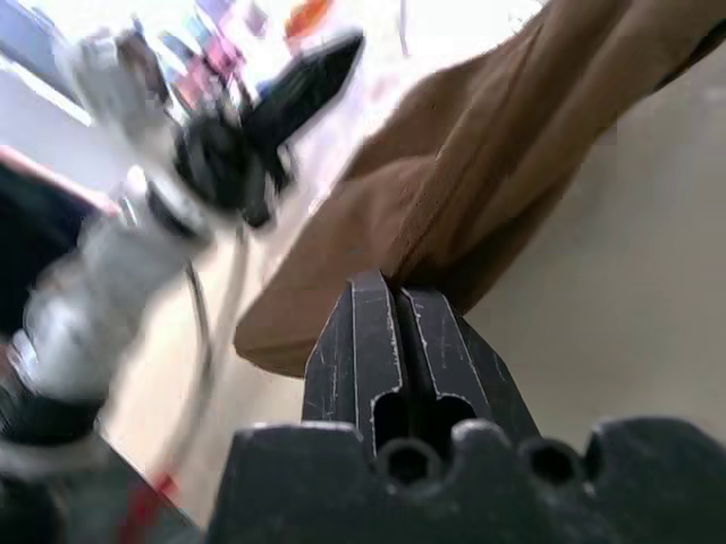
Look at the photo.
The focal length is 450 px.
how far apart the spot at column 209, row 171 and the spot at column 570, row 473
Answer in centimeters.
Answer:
They're about 21.7cm apart.
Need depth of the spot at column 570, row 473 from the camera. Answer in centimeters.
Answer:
Its depth is about 5.4cm.
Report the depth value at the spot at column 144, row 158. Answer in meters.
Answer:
That's 0.225m.
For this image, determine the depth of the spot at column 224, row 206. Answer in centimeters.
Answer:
I'd estimate 23.7cm.
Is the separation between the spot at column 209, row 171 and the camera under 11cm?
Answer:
no
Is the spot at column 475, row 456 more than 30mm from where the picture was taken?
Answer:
yes
